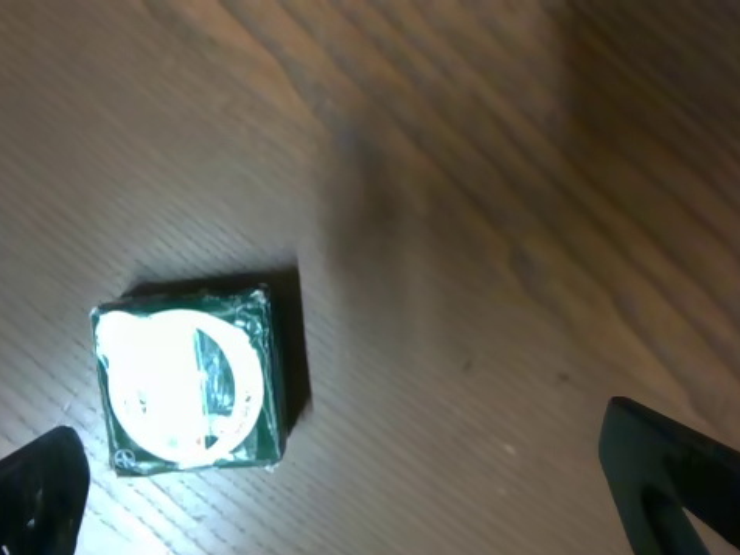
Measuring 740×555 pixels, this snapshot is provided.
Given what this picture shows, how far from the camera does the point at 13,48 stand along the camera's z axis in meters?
0.176

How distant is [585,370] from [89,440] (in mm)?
200

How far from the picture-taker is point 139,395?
0.561 ft

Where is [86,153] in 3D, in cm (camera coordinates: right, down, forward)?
(-10.8, -4.7, 18.2)

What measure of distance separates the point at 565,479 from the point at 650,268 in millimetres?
90

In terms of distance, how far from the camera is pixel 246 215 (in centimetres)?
18.9

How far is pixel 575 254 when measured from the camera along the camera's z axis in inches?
7.80

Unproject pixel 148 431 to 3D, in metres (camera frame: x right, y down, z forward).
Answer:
(-0.079, 0.055, 0.173)

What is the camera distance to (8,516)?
6.9 cm

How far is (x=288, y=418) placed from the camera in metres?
0.199

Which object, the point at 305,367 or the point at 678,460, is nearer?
the point at 678,460

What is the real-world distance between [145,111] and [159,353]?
0.297 ft

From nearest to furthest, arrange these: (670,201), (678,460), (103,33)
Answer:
(678,460) → (103,33) → (670,201)

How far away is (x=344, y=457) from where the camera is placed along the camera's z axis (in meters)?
0.202

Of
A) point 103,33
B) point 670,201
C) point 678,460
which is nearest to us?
point 678,460

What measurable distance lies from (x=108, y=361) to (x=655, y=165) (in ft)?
0.695

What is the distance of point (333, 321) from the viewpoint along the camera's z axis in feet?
0.641

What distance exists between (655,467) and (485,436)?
126mm

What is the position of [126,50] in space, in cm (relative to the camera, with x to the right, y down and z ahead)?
(-9.0, -8.5, 17.9)

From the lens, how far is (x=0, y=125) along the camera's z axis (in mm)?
179

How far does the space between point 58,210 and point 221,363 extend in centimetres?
8.9

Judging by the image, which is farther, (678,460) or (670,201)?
(670,201)

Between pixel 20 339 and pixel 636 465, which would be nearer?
pixel 636 465
